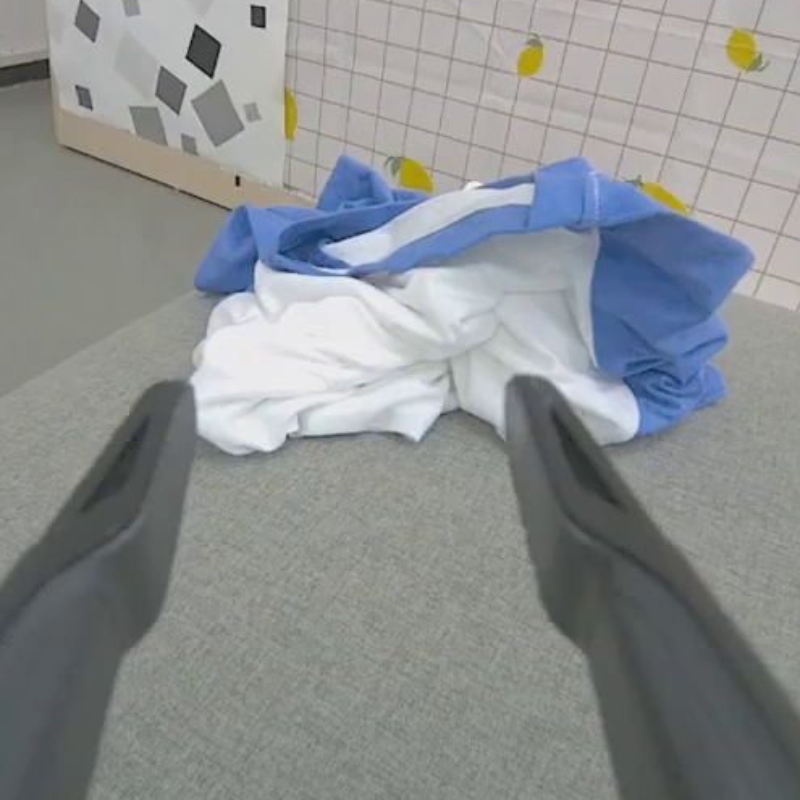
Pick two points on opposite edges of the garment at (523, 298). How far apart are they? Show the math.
Real size ≈ 21.2 cm
Edges: (216, 307), (727, 293)
Size in pixels = √((727 − 216)² + (307 − 293)²) = 511 px
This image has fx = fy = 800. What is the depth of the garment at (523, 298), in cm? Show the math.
Depth = focal length × real size / size in pixels = 800 × 21.2 / 511 = 33.2 cm
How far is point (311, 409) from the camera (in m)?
0.327
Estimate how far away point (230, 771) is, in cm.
21.5
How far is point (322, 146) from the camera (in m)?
1.225
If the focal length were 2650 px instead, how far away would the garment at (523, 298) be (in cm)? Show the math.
Depth = focal length × real size / size in pixels = 2650 × 21.2 / 511 = 109.9 cm
